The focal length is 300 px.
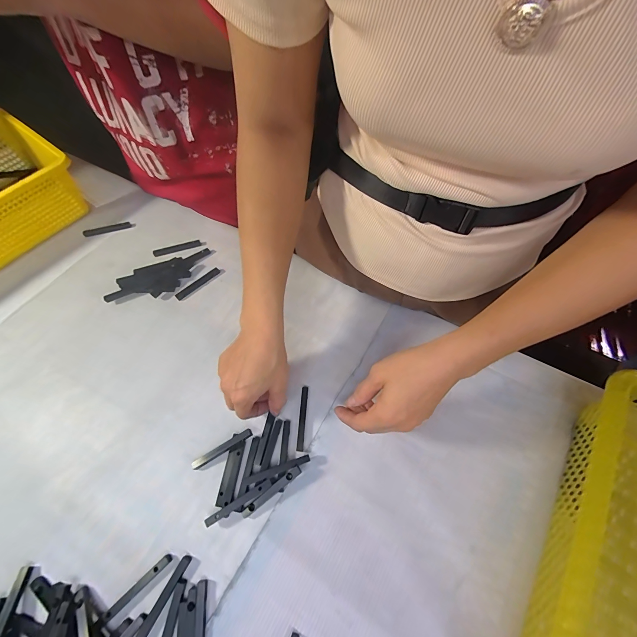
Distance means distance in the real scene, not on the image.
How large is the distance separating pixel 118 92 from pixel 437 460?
57.6cm

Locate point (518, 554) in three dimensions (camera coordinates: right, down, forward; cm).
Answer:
(20.8, 24.5, 30.8)

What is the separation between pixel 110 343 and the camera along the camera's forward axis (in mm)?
423

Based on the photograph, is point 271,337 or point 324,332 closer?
point 271,337

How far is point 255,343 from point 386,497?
22.6 cm

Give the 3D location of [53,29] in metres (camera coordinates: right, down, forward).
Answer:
(-0.318, -0.346, 0.356)

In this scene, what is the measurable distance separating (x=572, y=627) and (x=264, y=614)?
0.837 feet

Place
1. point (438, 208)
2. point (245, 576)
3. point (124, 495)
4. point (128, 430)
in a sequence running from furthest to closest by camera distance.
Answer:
point (128, 430), point (124, 495), point (245, 576), point (438, 208)

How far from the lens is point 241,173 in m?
0.301

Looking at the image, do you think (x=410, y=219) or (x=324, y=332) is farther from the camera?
(x=324, y=332)

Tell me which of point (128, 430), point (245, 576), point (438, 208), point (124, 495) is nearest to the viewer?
point (438, 208)

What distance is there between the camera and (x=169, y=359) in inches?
16.31

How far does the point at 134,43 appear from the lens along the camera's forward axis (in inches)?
12.98

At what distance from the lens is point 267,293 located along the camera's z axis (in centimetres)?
30.7

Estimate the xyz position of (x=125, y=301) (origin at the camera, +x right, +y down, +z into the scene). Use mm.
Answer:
(-291, -26, 447)

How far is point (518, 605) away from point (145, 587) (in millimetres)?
366

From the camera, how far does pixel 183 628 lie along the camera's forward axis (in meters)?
0.280

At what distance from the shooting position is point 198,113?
395 mm

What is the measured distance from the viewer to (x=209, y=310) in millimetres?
448

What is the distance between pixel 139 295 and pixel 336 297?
298mm

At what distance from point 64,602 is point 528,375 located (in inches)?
21.73

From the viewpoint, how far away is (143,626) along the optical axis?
28.1 cm

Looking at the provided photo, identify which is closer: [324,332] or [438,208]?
[438,208]
